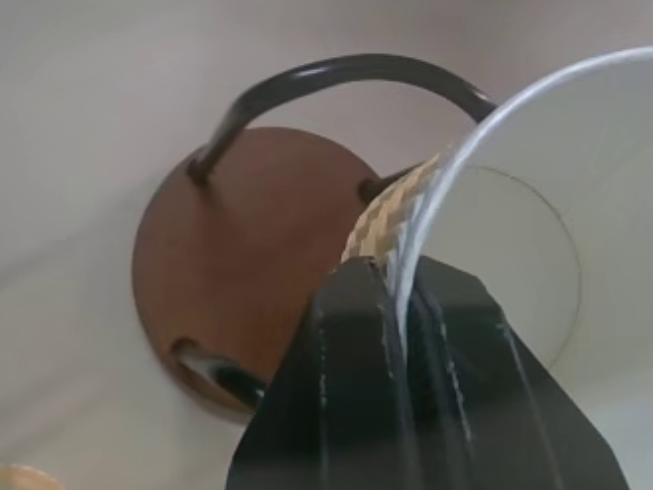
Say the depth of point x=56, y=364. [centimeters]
27.0
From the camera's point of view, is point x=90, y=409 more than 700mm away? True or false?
false
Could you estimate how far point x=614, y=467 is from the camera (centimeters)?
6.5
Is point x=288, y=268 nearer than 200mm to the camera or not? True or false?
false
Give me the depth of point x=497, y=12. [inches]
12.9
